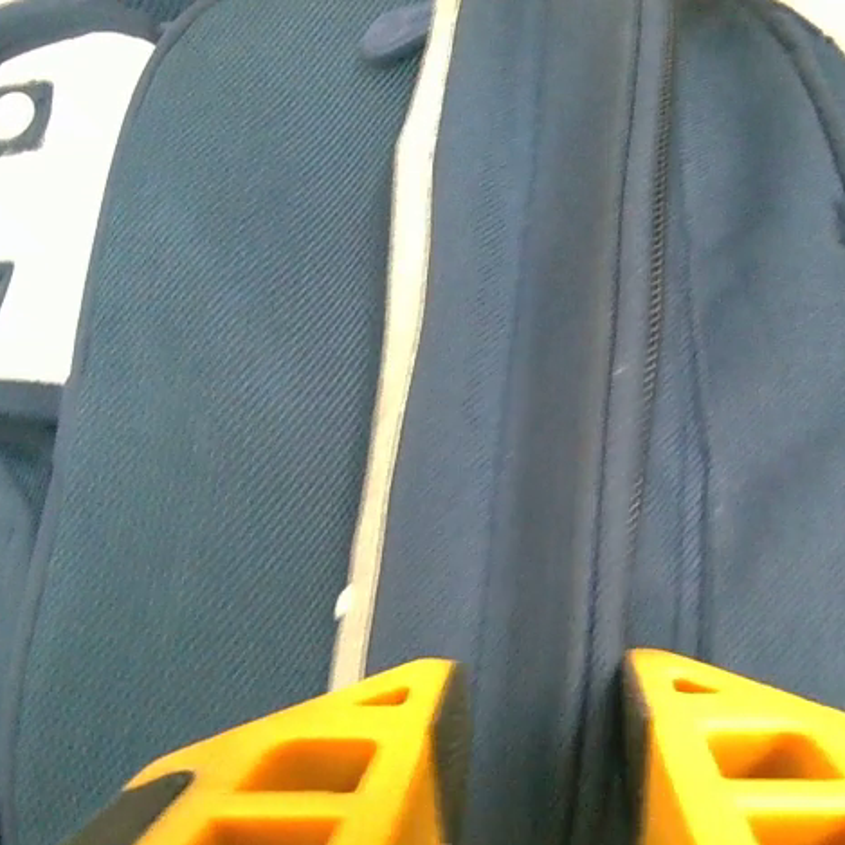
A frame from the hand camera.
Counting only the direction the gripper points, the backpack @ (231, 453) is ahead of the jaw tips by 2.1 inches.
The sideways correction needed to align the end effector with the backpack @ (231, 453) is 2.4 inches left.
